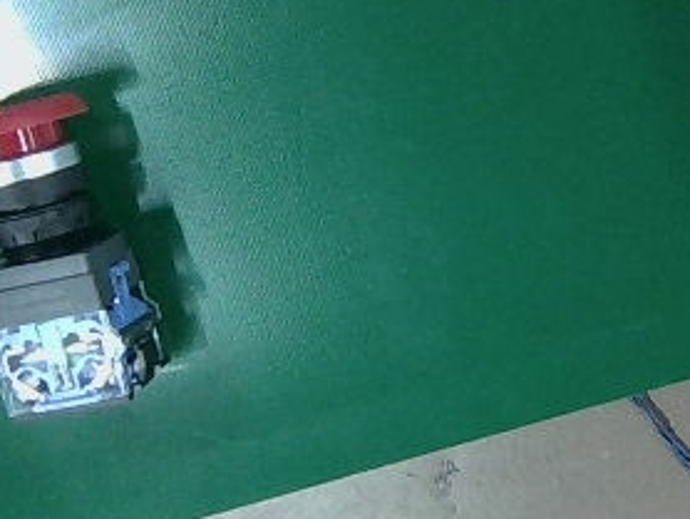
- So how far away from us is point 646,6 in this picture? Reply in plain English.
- The distance between the lens and point 646,6 is 0.283 metres.
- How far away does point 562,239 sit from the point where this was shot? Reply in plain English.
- The distance from the camera to point 562,239 is 0.296 metres.
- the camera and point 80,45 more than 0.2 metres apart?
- Yes.
